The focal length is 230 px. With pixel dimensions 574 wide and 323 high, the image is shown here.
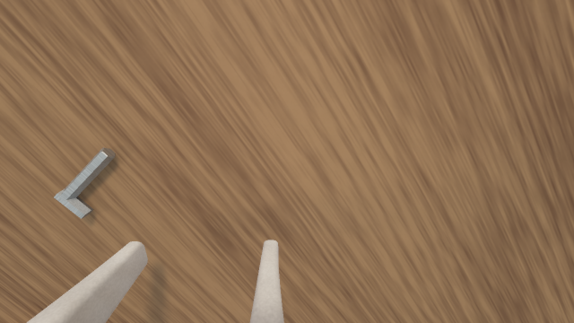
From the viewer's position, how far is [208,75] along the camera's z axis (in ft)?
0.34

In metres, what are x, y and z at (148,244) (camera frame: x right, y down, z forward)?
(-0.078, 0.047, 0.130)

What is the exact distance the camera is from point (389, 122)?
10.9 centimetres

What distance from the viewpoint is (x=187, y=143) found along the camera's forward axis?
112 mm

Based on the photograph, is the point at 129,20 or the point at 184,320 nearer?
the point at 129,20

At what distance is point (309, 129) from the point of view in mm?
110

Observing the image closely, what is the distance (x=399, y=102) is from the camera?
0.11 m

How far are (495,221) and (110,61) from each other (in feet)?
0.68

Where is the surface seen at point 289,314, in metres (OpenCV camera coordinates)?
(0.001, 0.096, 0.144)

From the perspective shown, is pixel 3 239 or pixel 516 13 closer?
pixel 516 13

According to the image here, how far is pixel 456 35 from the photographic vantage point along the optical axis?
9.8cm

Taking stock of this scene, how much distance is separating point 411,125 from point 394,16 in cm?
4.7

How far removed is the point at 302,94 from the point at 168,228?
0.10 metres

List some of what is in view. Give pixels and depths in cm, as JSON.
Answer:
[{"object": "hex key", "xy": [82, 182], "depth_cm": 11.3}]

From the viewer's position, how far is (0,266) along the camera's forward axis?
0.442ft

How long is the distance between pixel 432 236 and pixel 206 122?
0.440ft

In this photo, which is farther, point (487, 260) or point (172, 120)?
point (487, 260)

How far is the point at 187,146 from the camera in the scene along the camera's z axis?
0.11 meters
